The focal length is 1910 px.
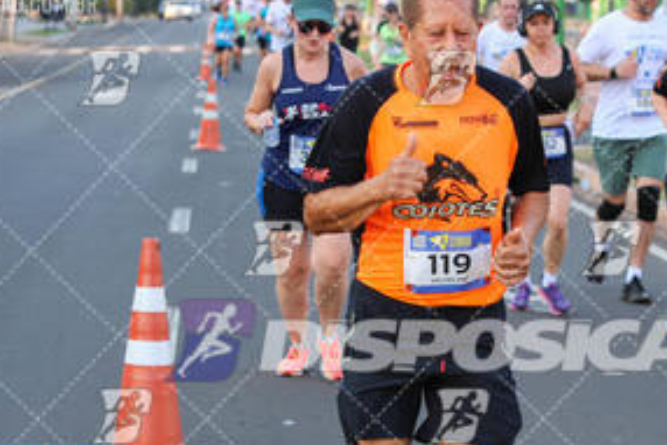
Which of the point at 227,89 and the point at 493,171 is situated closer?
the point at 493,171

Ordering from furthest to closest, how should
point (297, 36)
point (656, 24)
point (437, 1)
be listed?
point (656, 24) > point (297, 36) > point (437, 1)

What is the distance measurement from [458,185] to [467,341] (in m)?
0.45

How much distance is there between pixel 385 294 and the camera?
5477mm

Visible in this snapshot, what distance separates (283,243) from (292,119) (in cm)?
89

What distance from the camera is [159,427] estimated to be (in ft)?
26.6

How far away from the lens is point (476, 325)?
5.48m

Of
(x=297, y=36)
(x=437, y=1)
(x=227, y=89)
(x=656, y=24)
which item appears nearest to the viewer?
(x=437, y=1)

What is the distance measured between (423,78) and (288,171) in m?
4.32

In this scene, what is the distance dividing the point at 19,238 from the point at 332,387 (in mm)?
6490

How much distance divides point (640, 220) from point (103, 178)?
968cm

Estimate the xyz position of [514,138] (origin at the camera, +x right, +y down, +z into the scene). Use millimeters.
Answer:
(528, -246, 5565)

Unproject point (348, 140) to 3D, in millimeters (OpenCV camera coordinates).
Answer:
(44, -232, 5456)

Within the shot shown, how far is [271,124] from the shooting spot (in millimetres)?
9571

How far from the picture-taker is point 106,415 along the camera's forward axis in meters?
8.96

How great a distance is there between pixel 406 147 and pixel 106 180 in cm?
1579

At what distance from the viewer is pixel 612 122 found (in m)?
12.4

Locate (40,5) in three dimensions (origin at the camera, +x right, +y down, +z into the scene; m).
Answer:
(-11.55, -8.57, 76.97)

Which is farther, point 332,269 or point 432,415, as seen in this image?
point 332,269

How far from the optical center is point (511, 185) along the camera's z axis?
5.65 meters

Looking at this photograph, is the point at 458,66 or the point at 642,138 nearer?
the point at 458,66

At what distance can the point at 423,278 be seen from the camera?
5416 millimetres

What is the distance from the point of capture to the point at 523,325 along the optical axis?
1155cm
